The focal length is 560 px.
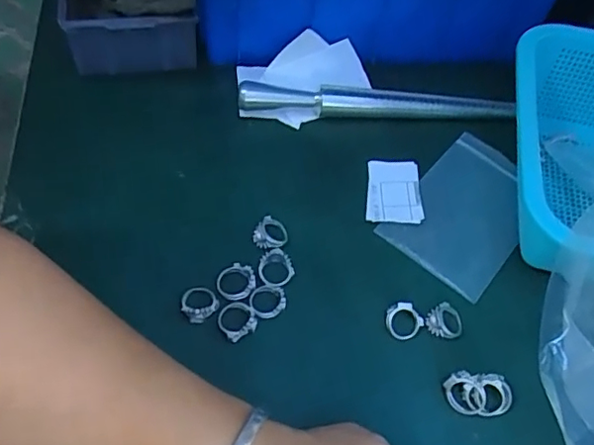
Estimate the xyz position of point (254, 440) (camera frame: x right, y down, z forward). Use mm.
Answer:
(-18, 95, 245)

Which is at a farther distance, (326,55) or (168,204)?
(326,55)

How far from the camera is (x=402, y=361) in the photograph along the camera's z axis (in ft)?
1.093

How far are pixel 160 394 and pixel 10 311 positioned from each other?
0.077 m

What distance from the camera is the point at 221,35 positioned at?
0.419 metres

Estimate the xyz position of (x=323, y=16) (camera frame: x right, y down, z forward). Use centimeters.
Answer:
(1.9, -15.0, 40.6)

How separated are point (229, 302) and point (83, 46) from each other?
0.754 ft

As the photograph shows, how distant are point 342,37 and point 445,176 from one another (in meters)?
0.134

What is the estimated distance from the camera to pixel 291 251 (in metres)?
0.362

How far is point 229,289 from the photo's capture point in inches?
13.62

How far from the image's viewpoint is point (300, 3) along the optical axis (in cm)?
39.9

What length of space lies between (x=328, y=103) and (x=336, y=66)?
0.049m

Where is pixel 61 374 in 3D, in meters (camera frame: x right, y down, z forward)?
(-0.102, 0.066, 0.243)

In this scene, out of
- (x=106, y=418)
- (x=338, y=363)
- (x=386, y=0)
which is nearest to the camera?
(x=106, y=418)

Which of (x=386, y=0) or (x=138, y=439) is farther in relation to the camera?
(x=386, y=0)

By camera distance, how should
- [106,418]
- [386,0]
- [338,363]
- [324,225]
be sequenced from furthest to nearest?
[386,0], [324,225], [338,363], [106,418]

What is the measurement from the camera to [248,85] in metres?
0.420

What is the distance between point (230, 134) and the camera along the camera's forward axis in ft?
1.361

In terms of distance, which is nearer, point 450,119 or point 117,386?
point 117,386

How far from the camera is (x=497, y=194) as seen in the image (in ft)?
1.316

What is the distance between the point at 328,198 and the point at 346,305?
3.09 inches

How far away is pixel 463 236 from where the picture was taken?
380 mm

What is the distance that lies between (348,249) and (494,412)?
0.129m
